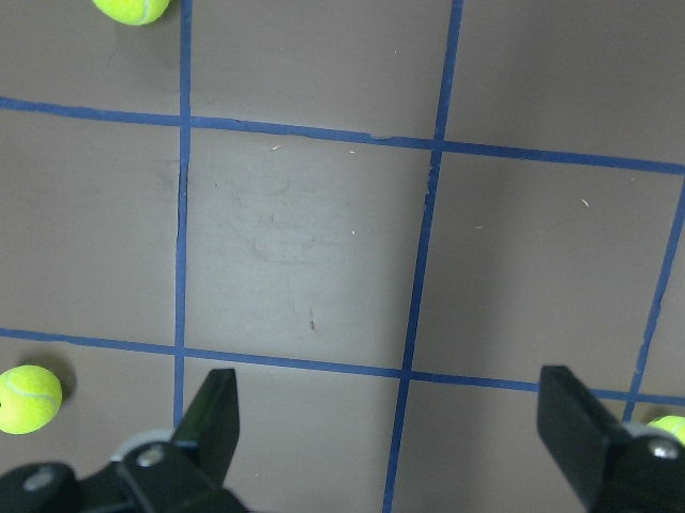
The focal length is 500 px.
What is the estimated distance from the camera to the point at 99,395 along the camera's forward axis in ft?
1.79

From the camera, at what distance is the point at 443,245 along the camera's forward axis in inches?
19.42

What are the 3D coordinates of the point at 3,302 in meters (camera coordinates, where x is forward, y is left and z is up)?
(0.522, 0.364, -0.050)

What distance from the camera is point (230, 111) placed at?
46.9cm

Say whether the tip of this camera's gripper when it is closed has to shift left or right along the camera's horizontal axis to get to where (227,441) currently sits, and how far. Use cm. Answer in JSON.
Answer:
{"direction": "left", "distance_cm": 4.4}

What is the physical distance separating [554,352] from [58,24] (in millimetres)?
574

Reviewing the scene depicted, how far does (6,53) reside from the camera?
18.17 inches

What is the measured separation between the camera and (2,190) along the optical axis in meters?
0.49

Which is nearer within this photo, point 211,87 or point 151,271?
point 211,87

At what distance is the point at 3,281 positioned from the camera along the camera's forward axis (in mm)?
516

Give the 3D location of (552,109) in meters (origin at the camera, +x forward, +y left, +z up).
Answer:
(0.460, -0.185, 0.134)

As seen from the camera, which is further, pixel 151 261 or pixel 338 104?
pixel 151 261

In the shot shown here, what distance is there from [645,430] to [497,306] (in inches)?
8.51

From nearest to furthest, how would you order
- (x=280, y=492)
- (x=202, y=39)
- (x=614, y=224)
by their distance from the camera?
(x=202, y=39), (x=614, y=224), (x=280, y=492)

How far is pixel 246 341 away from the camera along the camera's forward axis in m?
0.52

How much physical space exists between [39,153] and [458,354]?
462 millimetres

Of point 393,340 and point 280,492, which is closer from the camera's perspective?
point 393,340

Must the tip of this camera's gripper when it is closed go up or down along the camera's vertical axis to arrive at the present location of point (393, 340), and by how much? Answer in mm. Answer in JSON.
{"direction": "down", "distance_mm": 50}

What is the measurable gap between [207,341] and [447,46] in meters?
0.37

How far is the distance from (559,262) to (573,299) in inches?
1.68

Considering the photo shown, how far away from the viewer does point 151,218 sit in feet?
1.63

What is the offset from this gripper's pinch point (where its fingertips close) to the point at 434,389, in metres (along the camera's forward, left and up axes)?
(0.373, -0.076, -0.104)

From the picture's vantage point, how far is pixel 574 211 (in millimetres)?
481

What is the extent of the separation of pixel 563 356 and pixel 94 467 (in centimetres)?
53.2

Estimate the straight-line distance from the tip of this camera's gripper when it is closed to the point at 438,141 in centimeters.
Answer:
35.0

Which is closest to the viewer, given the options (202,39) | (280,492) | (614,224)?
(202,39)

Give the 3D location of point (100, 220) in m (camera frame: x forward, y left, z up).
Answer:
(0.498, 0.250, 0.034)
